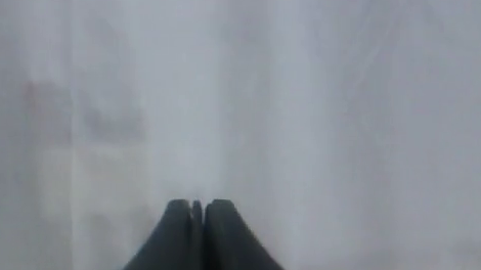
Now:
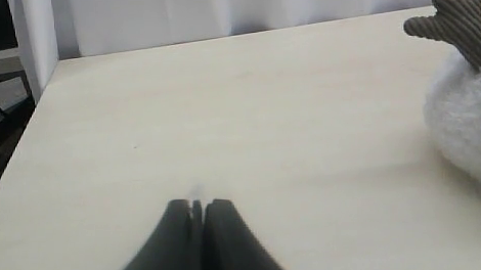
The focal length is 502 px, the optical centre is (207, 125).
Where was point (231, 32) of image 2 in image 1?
out of view
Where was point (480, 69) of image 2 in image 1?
out of view
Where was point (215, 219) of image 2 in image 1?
on the gripper
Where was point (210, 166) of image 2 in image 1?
out of view
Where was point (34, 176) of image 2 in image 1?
out of view
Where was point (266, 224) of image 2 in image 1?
out of view
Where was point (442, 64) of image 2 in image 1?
out of view
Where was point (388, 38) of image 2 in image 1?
out of view
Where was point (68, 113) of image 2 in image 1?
out of view
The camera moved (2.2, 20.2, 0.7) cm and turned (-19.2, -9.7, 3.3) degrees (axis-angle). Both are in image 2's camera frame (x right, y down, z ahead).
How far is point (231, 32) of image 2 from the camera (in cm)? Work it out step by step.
In image 1: out of view, so can't triangulate
Depth by eye ≈ 67.8 cm
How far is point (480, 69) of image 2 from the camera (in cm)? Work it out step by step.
In image 1: out of view, so can't triangulate
Depth by eye ≈ 33.6 cm
